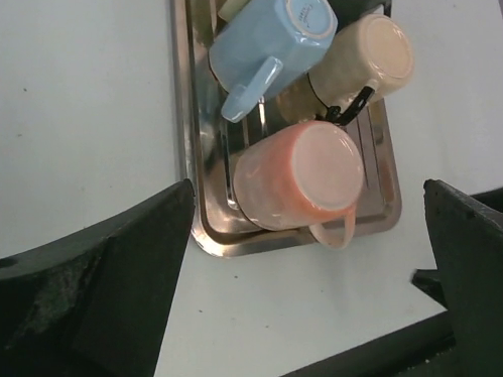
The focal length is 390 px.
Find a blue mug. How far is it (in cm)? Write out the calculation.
Pixel: (280, 34)
Opposite edges: (239, 12), (292, 81)
Apparent size = √((292 − 239)² + (81 − 12)²) = 87 px
Physical size ≈ 7.3 cm
Distance from the camera = focal length × physical size / apparent size = 390 × 7.3 / 87 = 32.7 cm
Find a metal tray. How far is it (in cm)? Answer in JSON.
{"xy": [213, 142], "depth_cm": 35.9}
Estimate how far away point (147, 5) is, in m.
0.35
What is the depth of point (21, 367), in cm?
6.7
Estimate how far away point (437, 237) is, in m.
0.13
